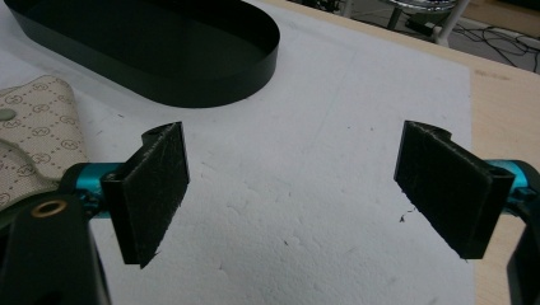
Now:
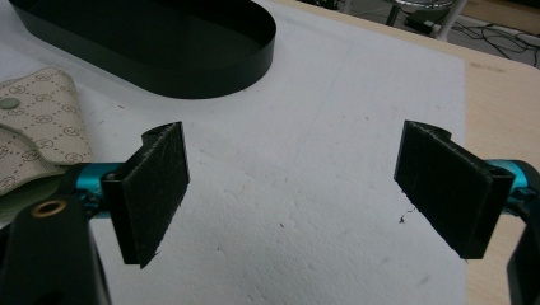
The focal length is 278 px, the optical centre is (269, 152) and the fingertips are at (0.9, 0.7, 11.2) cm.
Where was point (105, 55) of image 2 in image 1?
[104, 62]
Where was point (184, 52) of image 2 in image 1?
[185, 58]
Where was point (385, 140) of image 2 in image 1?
[390, 152]
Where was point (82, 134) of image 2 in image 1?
[80, 146]
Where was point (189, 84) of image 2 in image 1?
[190, 93]
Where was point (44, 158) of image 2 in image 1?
[41, 174]
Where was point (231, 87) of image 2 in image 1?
[233, 95]
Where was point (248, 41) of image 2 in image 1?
[252, 48]
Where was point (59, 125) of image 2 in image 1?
[56, 137]
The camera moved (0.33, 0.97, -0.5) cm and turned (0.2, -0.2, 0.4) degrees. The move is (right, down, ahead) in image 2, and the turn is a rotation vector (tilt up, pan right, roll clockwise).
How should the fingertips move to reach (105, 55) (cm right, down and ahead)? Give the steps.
In image 1: (104, 62)
Lens distortion: small
Corrected for the turn = (104, 62) rotated by (-0.2, 0.2, -0.4) degrees = (105, 64)
Parallax in y = 64 - 55 = 9 px, too small to triangulate
Estimated depth: about 23.7 cm
Right of the camera: about -14.2 cm
Down from the camera: about -8.4 cm
Offset = (right, down, depth) - fingertips = (-14.2, -8.4, 23.7) - (0.9, 0.7, 11.2) = (-15.1, -9.1, 12.5) cm
Between the fingers? no
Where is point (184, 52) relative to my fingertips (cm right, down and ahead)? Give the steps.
In image 1: (185, 58)
Lens distortion: small
Corrected for the turn = (185, 58) rotated by (-0.2, 0.2, -0.4) degrees = (186, 60)
Parallax in y = 60 - 52 = 8 px, too small to triangulate
Estimated depth: about 28.4 cm
Right of the camera = (x - centre x) * depth / focal length = (184 - 269) * 28.4 / 278 = -8.7 cm
Down from the camera = (y - centre y) * depth / focal length = (52 - 152) * 28.4 / 278 = -10.2 cm
Offset = (right, down, depth) - fingertips = (-8.7, -10.2, 28.4) - (0.9, 0.7, 11.2) = (-9.6, -10.9, 17.2) cm
Between the fingers? no
